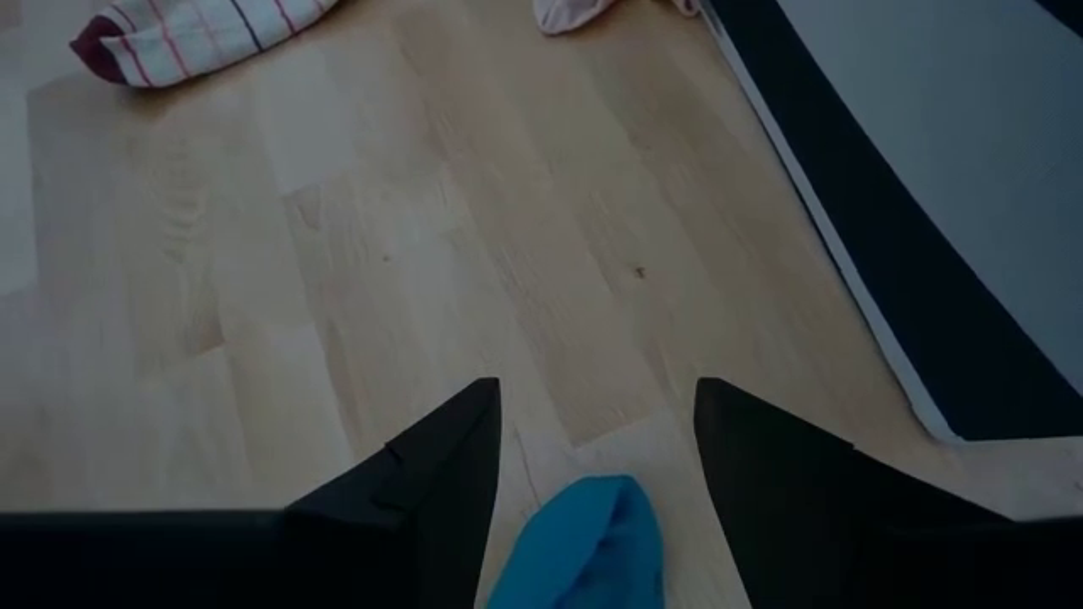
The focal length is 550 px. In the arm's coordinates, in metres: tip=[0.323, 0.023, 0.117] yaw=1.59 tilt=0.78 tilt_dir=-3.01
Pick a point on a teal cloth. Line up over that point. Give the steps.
Teal cloth: pixel (576, 542)
Spot straight below the gripper: (604, 471)
Offset right in the image ≈ -0.010 m
Offset up in the image ≈ -0.025 m
Image right, in the arm's axes = (cos(yaw), sin(yaw)) = (cos(1.59), sin(1.59)) = (-0.019, 1.000)
Image up, in the arm's axes = (-sin(yaw), cos(yaw)) = (-1.000, -0.019)
Move = offset right × image right + offset up × image up = -0.010 × (-0.019, 1.000) + (-0.025) × (-1.000, -0.019) = (0.025, -0.010) m
Goal = tip + move = (0.323, 0.023) + (0.025, -0.010) = (0.348, 0.013) m
Length of the move = √(0.025² + (-0.010)²) = 0.027 m
Lined up before moving (within 0.02 m)? 0.027 ≥ 0.02, so no
